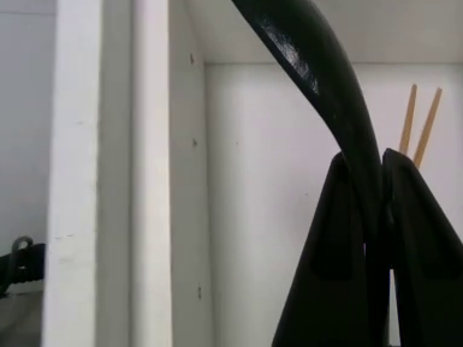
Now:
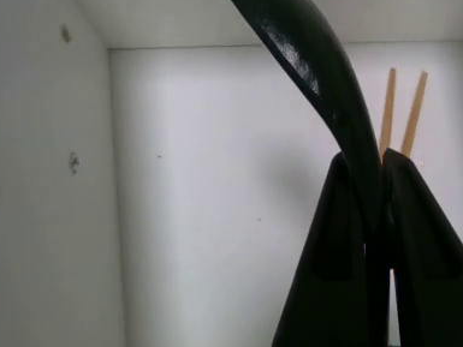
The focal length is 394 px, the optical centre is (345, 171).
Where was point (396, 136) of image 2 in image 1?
[413, 139]
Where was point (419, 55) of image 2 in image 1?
[436, 75]
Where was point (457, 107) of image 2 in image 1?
out of view
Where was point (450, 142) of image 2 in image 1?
[457, 145]
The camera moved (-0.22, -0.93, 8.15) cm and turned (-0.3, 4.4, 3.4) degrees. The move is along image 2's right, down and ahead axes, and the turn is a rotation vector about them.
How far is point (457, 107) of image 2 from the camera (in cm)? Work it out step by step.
Match in image 1: out of view, so can't triangulate
Depth by eye ~ 28.0 cm
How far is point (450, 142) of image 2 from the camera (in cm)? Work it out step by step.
Match in image 1: (457, 145)
Lens distortion: small
Corrected for the turn = (457, 145) rotated by (0.3, -4.4, -3.4) degrees = (423, 138)
Parallax in x = 423 - 450 = -27 px
Pixels from centre = 423 - 345 = 78 px
Depth = (focal length * move right - pixels from centre * move ahead) / parallax = (394 * (-0.22) - 78 * 8.15) / (-27) = (-86.68 - 635.7) / (-27) = -722.38 / (-27) = 26.8 cm
